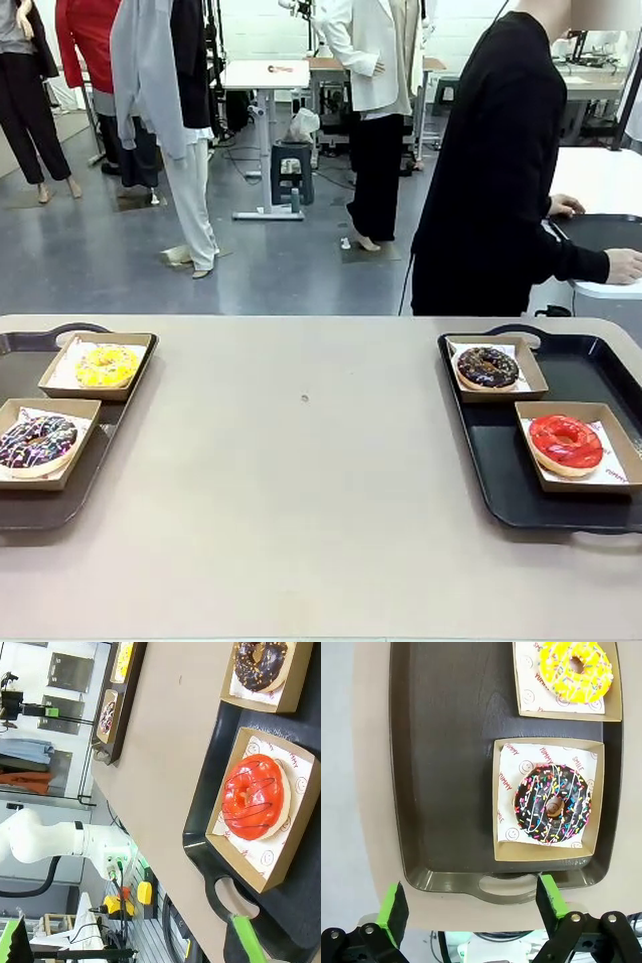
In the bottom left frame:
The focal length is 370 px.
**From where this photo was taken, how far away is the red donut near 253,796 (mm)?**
370 mm, roughly.

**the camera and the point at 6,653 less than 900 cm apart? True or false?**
true

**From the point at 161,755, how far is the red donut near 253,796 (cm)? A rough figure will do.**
I get 36 cm.

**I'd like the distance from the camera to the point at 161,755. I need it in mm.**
That's 712 mm.

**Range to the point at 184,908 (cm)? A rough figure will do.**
Looks like 55 cm.

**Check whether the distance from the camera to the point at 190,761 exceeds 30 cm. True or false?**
true

